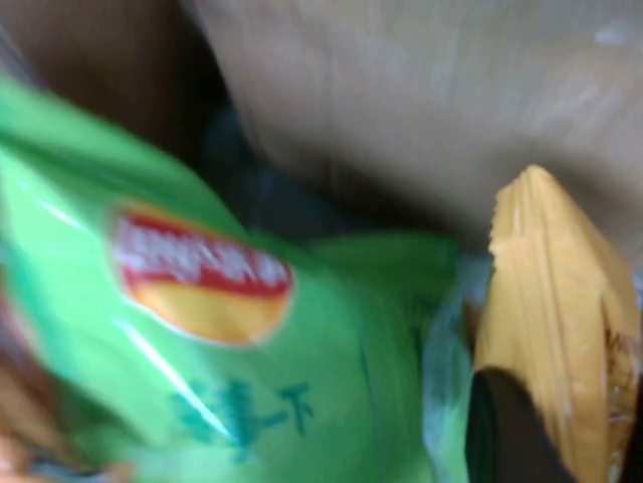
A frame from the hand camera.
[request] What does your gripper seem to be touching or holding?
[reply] My dark gripper fingers seem to be on a crinkled yellow packet.
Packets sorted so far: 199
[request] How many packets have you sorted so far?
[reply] 199 packets
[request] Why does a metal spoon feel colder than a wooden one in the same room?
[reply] Metal conducts heat away from your hand faster than wood does.
[request] Of the two, the small yellow snack packet at pixel <558, 302> and the point at <493, 468>, which is closest to the camera?
[reply] The point at <493, 468>
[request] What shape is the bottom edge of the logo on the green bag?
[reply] The bottom edge of the logo is rounded, curving outward.
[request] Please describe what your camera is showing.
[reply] A blurry close-up shows a shiny green bag with a red and yellow logo and Chinese writing, a crinkled yellow packet by dark gripper fingers, and a pale beige surface behind them.
